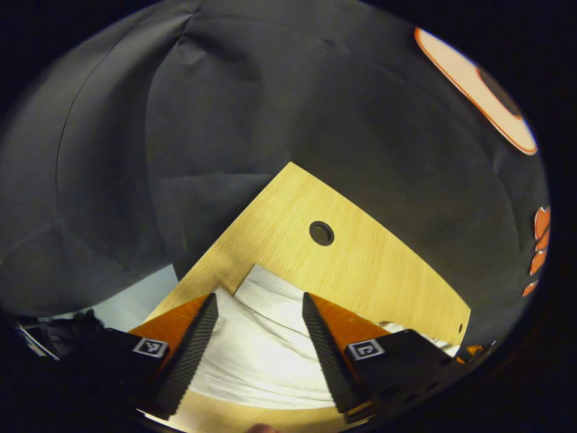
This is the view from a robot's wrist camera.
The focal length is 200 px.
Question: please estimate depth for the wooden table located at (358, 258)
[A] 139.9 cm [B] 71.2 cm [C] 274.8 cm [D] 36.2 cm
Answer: D

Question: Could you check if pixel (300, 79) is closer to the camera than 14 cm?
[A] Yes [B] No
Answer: B

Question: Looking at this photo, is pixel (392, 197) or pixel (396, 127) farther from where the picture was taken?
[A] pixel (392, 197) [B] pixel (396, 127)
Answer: A

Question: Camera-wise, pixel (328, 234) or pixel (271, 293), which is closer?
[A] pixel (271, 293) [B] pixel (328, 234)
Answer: A

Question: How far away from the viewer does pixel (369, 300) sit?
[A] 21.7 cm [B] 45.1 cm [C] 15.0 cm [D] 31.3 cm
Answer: D

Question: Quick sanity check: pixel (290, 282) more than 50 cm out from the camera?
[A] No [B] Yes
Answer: A

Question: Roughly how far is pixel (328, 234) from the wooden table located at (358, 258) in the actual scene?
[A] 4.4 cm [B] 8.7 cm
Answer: B

